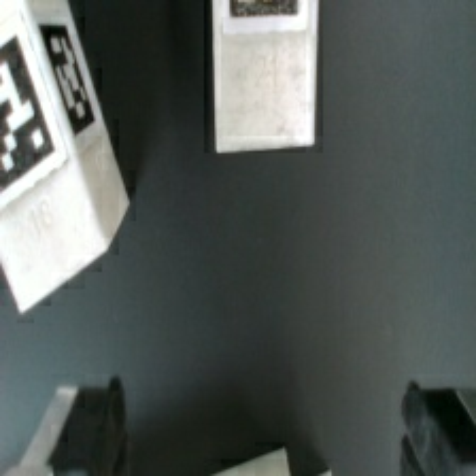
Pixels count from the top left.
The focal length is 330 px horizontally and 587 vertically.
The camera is 13.2 centimeters above the tabletop.
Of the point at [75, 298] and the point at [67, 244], the point at [75, 298] is lower.
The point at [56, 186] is 3.1 centimeters above the tabletop.
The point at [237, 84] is 3.0 centimeters above the tabletop.
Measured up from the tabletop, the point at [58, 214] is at 3.2 centimeters.
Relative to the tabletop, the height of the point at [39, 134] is 3.1 centimeters.
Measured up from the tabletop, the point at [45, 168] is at 3.1 centimeters.
